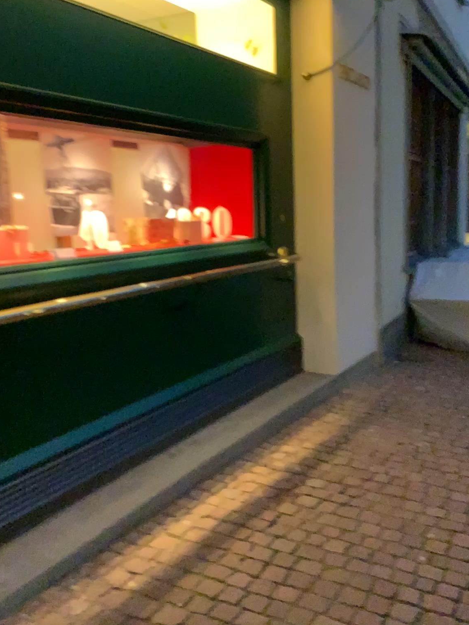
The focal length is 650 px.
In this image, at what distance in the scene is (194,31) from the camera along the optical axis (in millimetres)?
4153

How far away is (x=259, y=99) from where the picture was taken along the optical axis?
14.6 feet

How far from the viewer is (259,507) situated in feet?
10.1

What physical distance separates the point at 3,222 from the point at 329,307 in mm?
2551

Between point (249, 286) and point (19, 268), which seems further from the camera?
point (249, 286)

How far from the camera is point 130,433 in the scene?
325cm

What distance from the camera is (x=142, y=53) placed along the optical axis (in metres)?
3.22

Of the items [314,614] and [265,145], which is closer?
[314,614]

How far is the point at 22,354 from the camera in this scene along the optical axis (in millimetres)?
2667

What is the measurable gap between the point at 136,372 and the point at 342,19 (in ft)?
9.99

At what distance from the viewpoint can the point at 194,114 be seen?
3644 millimetres

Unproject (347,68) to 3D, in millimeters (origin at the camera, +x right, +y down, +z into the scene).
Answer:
(838, -1800, 4771)

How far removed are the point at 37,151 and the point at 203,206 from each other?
4.82ft

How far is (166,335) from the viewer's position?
354 centimetres

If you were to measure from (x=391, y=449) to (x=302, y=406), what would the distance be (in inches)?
31.3

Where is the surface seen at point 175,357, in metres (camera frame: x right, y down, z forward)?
(-0.32, 0.25, 3.63)

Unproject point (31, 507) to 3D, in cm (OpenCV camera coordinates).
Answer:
(-82, 79, 268)

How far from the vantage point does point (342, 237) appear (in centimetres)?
492

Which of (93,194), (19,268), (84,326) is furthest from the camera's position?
(93,194)

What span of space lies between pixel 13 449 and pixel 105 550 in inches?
21.5

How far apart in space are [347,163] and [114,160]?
1867 mm

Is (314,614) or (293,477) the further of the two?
(293,477)

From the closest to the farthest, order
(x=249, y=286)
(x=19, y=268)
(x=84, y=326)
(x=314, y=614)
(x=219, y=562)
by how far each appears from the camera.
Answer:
(x=314, y=614), (x=219, y=562), (x=19, y=268), (x=84, y=326), (x=249, y=286)
